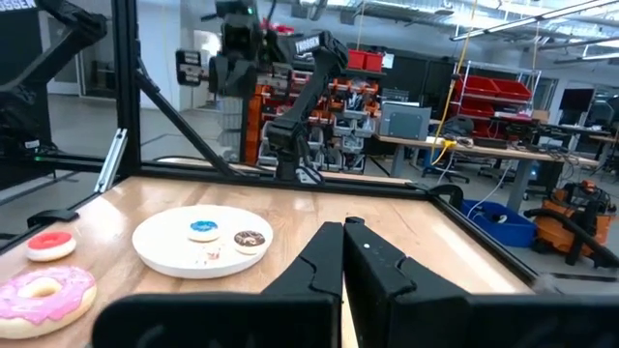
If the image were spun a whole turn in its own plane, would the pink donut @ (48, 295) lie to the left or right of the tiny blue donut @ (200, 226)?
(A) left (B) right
(A)
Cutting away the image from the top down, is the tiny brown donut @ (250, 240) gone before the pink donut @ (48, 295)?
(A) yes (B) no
(A)
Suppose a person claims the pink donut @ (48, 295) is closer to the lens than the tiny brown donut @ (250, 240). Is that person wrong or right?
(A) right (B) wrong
(A)
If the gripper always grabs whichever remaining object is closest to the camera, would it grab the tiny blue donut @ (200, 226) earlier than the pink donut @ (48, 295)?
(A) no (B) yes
(A)
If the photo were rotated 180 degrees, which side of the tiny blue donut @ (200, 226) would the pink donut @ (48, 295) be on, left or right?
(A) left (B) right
(B)
